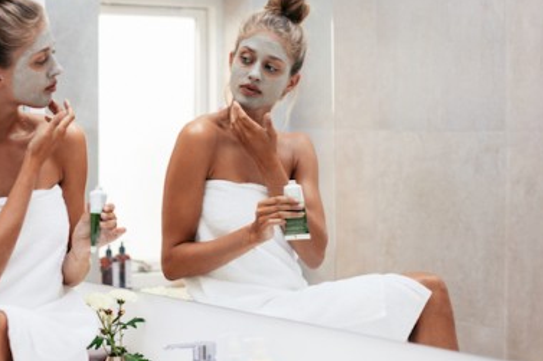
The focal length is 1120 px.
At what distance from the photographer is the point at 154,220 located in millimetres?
2296

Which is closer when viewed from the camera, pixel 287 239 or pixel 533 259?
pixel 533 259

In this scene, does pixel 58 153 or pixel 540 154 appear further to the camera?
pixel 58 153

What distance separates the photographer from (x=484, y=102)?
162cm

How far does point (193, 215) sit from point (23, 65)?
45 centimetres

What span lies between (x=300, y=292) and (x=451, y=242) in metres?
0.38

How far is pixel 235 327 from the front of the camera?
2135 millimetres

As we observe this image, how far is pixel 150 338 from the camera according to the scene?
238 cm

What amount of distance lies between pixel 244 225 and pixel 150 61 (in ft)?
1.40

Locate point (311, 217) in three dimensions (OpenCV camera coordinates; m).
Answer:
(0.07, 0.06, 1.91)

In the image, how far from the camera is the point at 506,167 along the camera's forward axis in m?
1.59

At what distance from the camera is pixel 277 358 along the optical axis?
2024mm

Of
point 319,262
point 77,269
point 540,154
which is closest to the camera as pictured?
point 540,154

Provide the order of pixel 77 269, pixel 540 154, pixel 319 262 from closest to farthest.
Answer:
pixel 540 154
pixel 319 262
pixel 77 269

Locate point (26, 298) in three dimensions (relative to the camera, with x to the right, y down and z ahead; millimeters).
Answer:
(-473, 229, 2155)

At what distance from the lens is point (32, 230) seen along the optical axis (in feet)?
7.14

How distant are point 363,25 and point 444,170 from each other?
0.91 feet

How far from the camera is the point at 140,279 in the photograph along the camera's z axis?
240cm

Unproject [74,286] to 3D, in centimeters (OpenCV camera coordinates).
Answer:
(-41, 22, 231)

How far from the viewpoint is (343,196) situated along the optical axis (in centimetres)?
184

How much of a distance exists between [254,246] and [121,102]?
51cm

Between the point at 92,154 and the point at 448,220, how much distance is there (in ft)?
3.24
